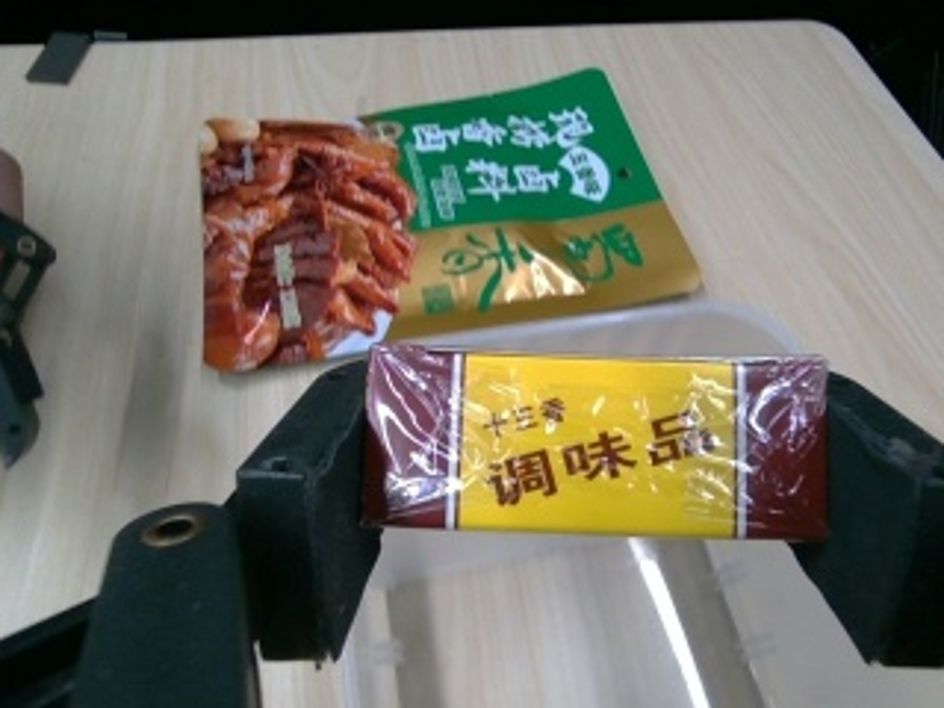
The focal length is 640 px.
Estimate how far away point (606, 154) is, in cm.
35.4
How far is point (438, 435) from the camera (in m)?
0.080
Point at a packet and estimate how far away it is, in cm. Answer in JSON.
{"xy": [443, 216], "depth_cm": 31.6}
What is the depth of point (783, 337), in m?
0.198
